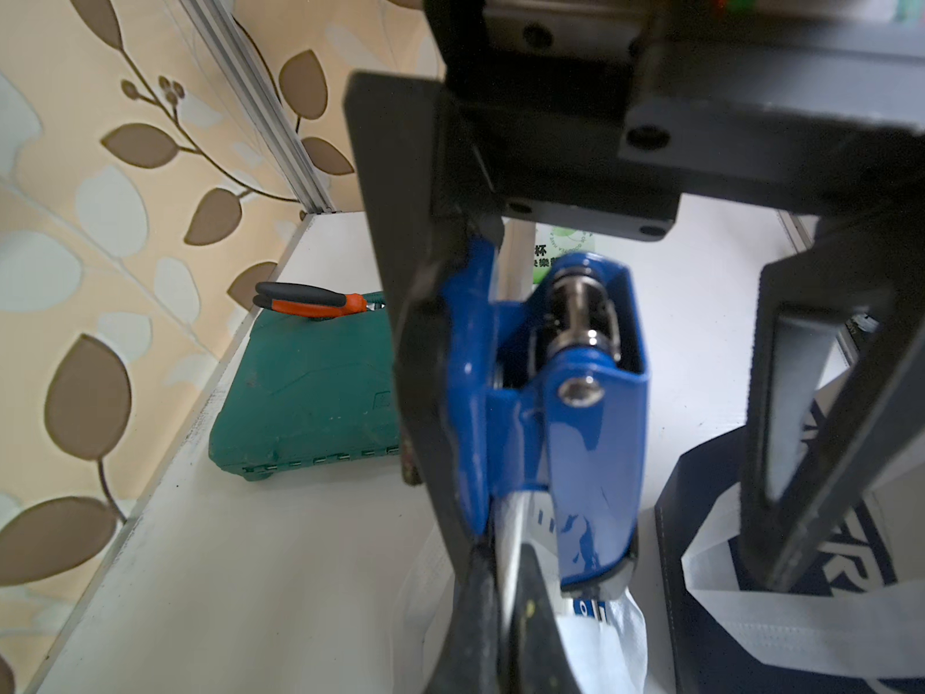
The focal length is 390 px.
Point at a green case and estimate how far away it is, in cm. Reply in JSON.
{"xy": [306, 410], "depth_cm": 36.6}
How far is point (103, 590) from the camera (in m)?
0.356
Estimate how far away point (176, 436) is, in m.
0.454
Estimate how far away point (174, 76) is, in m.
0.476
